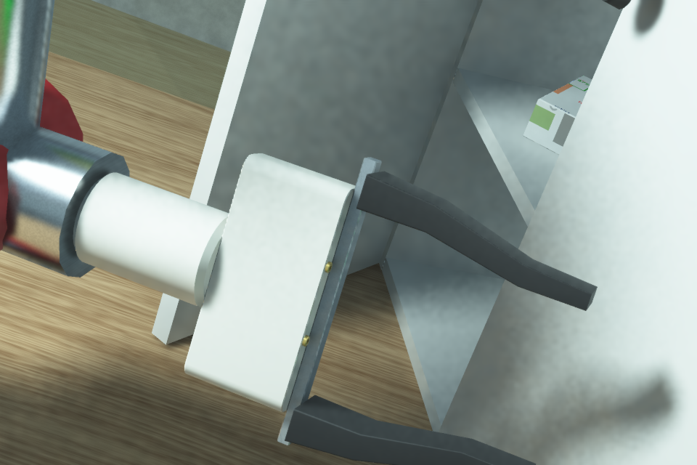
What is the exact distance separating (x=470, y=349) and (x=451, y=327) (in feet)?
0.09

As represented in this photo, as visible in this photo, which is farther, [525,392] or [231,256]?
[525,392]

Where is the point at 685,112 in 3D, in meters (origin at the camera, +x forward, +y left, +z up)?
(0.581, -0.154, 0.055)

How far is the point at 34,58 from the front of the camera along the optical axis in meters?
0.55

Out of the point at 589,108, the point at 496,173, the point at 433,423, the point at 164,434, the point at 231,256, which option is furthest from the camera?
the point at 496,173

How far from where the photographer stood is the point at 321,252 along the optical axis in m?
0.54

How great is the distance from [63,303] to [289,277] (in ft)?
1.09

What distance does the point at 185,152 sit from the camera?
107.2 centimetres

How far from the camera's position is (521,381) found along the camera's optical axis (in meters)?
0.69

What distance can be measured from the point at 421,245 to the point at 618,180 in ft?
1.24

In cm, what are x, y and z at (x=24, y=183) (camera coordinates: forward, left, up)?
(56.2, 14.3, 2.2)

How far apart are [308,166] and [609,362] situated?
0.30 metres

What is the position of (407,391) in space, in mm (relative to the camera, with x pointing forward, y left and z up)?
(873, -41, -109)

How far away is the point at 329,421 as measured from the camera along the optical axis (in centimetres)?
54.8

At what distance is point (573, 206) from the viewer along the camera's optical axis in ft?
2.20

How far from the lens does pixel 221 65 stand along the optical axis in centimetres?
356.2

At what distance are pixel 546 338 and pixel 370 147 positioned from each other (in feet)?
0.87

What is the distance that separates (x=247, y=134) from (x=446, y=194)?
249 mm

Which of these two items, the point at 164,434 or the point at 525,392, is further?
the point at 164,434

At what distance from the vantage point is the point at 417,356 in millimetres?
894

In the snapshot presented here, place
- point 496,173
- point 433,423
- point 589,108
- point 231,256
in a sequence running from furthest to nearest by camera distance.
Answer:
point 496,173, point 433,423, point 589,108, point 231,256

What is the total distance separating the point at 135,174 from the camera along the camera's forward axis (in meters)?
1.01
